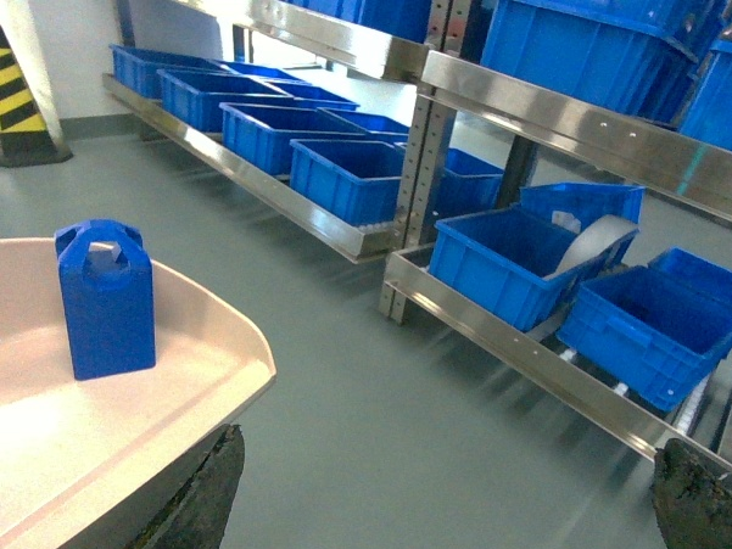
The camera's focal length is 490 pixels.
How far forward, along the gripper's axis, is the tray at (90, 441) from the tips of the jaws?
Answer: Approximately 4.2 inches.
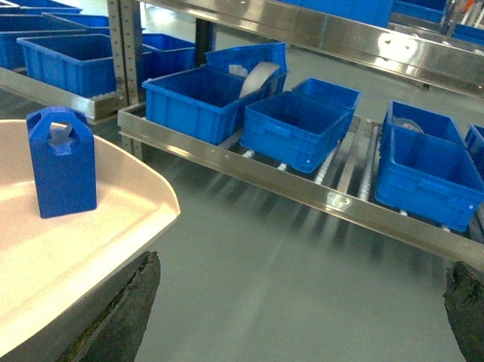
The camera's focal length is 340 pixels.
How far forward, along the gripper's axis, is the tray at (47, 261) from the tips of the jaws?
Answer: Approximately 4.3 inches.
